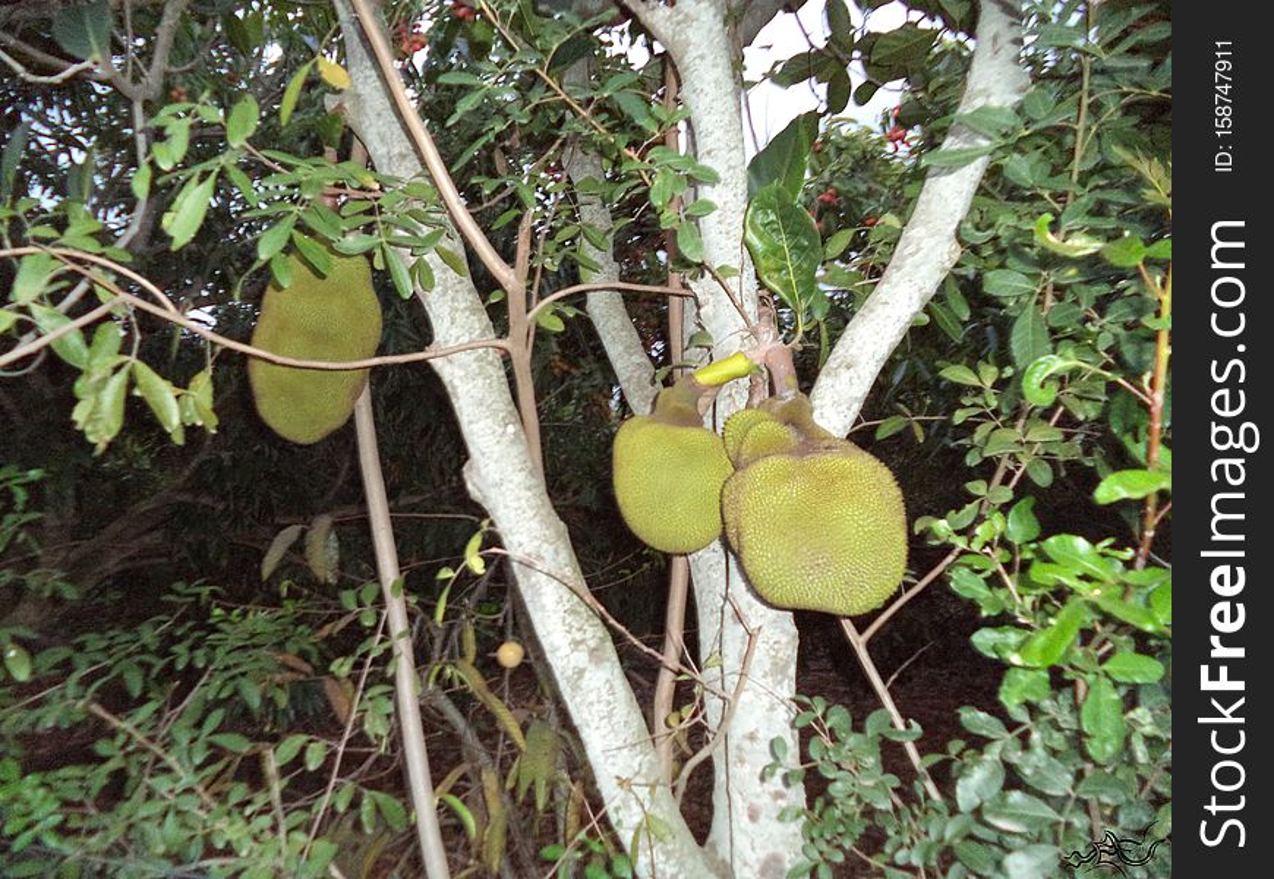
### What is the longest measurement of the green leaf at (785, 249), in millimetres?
215 millimetres

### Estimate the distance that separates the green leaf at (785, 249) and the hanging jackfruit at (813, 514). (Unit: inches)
16.4 inches

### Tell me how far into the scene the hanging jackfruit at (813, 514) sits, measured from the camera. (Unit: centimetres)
148.4 centimetres

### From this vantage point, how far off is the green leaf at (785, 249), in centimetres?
157.2 centimetres

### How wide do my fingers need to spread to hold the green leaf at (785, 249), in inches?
4.2 inches

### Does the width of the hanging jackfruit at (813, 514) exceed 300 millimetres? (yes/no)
No

